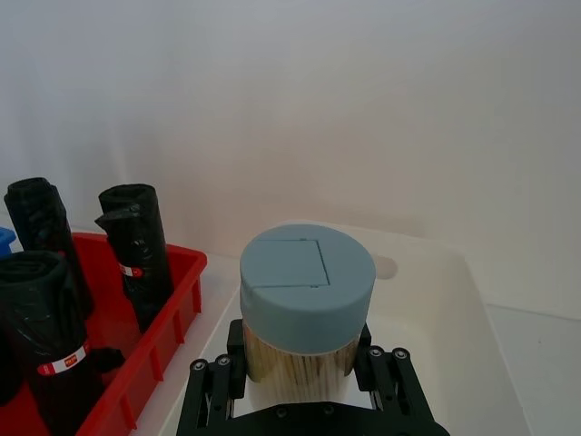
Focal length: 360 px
how far away is the spot at (532, 394) from the camera in this shot
34.3 cm

Okay, how far behind the spot at (329, 252) does the spot at (244, 174) sit?
31.9 cm

how much further back is the spot at (211, 57) compared to the spot at (290, 298)
28.0 cm

dist the spot at (290, 298) to the spot at (211, 57)?
35.3 cm

depth of the spot at (482, 341)
26.7 cm

